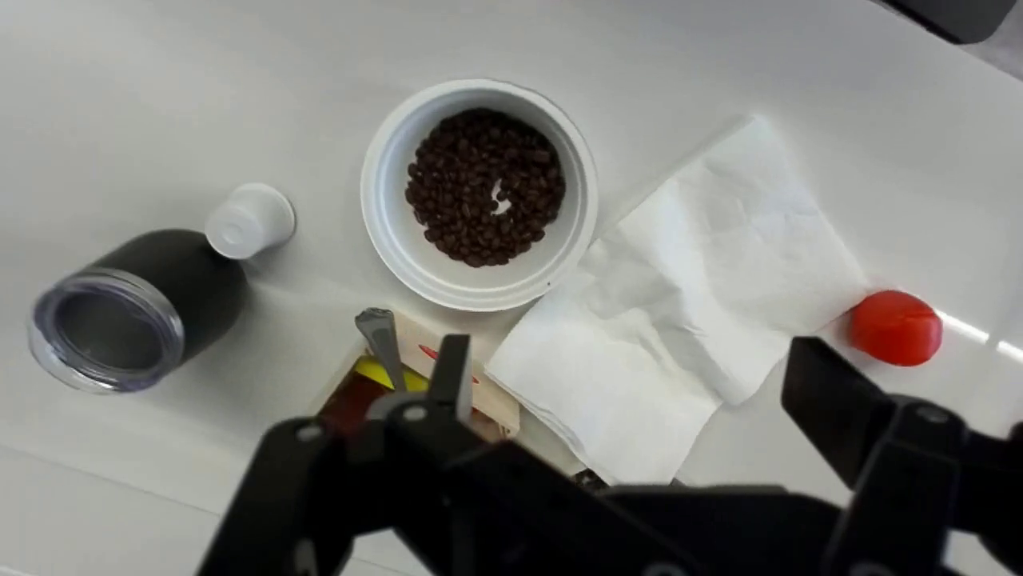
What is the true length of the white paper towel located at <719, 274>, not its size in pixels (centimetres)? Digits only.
25.8
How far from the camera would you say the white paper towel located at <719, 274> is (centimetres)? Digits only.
45.2
